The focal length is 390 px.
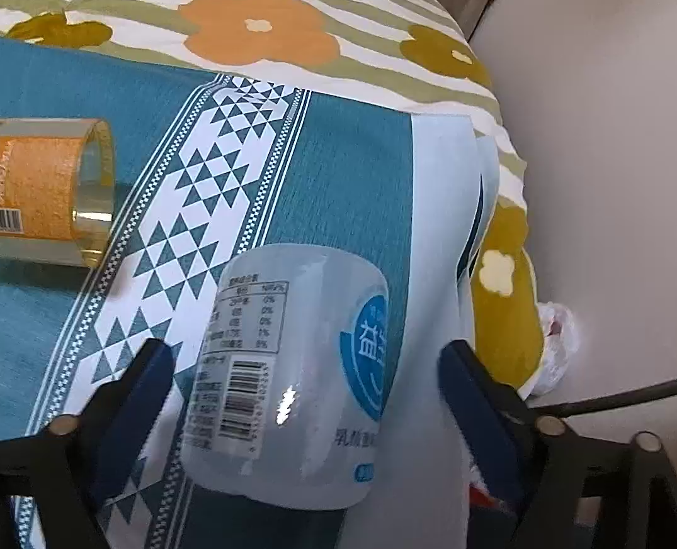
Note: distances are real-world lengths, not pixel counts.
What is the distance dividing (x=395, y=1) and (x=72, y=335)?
3.175ft

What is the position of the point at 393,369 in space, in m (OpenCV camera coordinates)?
(0.024, 0.041, 0.162)

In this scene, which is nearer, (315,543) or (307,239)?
(315,543)

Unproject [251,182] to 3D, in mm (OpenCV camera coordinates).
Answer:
(-44, -47, 190)

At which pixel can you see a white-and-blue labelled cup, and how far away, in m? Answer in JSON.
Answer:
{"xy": [296, 380], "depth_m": 0.097}

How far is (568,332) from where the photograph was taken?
0.554m

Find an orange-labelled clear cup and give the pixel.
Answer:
[19,192]

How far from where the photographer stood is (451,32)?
789mm

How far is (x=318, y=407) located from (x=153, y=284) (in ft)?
0.315

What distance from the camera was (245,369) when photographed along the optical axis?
3.85 inches

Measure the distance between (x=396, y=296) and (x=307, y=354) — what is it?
93mm

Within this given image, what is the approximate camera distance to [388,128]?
0.246 m

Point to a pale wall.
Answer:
(648, 97)

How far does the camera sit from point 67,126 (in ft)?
0.340

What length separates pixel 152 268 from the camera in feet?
0.502

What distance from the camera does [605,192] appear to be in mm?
540

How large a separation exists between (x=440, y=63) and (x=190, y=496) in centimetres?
76.4

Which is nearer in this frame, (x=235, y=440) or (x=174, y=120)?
(x=235, y=440)

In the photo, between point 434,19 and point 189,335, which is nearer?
point 189,335

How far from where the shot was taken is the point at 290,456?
89 millimetres
